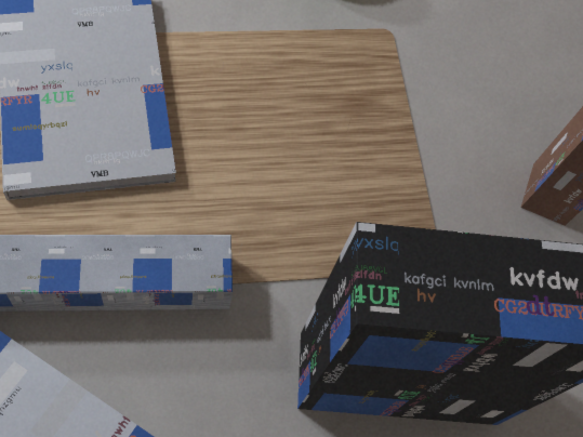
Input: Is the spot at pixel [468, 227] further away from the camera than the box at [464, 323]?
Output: Yes.
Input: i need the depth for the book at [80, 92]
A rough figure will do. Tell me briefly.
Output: Roughly 64 cm from the viewpoint.
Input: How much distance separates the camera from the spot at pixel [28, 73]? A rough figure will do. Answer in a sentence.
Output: I'd say 64 cm.
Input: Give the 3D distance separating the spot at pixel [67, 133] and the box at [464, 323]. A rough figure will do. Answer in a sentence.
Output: They're about 37 cm apart.
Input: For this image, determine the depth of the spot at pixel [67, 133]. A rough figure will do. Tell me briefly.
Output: Depth: 62 cm.
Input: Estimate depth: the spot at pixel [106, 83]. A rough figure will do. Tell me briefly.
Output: Looks like 64 cm.
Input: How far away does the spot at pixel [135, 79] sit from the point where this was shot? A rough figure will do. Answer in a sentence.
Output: It's about 65 cm away.
